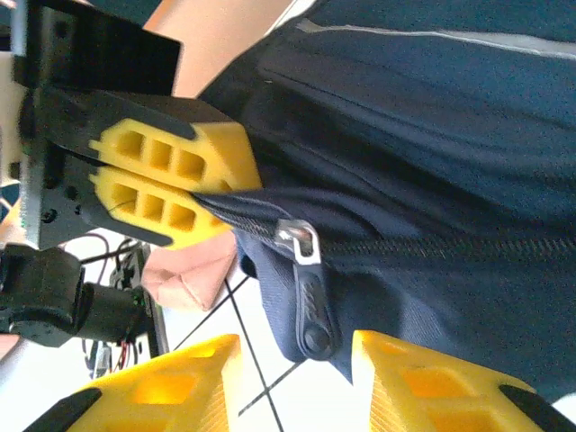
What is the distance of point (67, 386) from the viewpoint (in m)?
0.486

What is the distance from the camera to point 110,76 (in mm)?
152

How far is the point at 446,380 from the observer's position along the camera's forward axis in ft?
0.227

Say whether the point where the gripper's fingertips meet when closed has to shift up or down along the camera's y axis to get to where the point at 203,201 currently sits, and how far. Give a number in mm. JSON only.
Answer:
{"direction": "up", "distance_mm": 42}

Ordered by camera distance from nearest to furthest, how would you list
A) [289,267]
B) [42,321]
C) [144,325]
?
[289,267] → [42,321] → [144,325]

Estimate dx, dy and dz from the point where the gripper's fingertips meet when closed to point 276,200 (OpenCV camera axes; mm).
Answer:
(-6, -41, 25)

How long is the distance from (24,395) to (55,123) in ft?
2.069

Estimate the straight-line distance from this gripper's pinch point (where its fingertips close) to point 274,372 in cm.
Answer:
20.7

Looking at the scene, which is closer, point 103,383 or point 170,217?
point 103,383

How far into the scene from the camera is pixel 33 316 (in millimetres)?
323

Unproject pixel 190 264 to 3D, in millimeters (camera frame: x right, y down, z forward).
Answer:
(-104, 48, 381)

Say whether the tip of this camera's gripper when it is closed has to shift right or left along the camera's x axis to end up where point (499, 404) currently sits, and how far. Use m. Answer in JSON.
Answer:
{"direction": "right", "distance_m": 0.032}

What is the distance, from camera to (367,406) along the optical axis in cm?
7.7

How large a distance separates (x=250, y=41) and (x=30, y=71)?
1.588 feet

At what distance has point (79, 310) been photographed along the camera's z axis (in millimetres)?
363

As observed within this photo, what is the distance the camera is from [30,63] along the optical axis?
0.131 m

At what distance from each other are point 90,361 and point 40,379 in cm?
17.0

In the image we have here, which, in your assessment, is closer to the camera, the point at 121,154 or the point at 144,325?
the point at 121,154

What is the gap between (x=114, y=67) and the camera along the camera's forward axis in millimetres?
152

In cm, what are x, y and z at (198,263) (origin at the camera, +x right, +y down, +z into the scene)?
(-9.4, 4.6, 37.5)

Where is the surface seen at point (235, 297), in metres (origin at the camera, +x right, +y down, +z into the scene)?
(-0.050, 0.074, 0.341)

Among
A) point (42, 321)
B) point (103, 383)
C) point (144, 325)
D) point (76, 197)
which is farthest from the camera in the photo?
point (144, 325)

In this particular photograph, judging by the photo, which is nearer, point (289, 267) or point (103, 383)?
point (103, 383)

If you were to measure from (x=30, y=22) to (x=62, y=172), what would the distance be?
54mm

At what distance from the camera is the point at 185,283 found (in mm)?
360

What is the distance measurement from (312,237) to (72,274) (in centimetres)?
34.5

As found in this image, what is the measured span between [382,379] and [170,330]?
1.184ft
